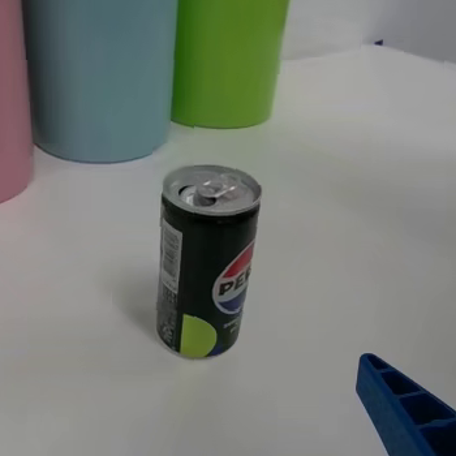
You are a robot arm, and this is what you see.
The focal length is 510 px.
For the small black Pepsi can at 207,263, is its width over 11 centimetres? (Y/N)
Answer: N.
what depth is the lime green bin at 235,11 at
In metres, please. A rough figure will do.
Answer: 0.53 metres.
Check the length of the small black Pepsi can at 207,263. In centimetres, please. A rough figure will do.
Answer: 12 centimetres.
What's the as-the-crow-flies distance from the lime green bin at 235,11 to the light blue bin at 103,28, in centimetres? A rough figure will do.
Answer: 16 centimetres.
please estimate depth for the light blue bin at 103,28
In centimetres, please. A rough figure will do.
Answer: 45 centimetres.
